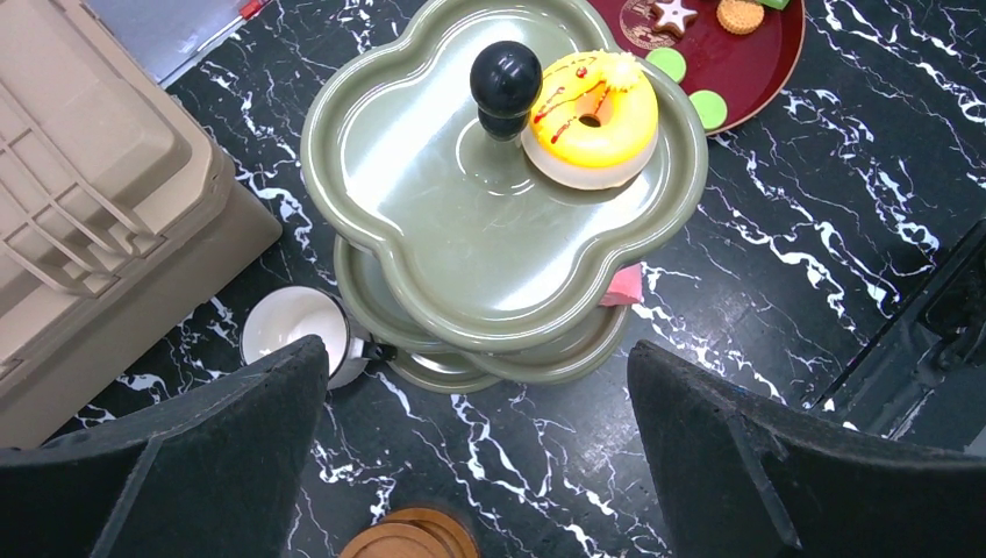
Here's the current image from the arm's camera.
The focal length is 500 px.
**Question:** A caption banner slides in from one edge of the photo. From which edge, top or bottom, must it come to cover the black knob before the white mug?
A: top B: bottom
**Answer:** A

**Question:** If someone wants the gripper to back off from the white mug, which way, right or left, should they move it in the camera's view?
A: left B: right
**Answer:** B

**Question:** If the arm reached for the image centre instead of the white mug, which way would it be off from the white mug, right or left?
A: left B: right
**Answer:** B

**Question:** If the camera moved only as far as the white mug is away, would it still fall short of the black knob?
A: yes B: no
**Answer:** B

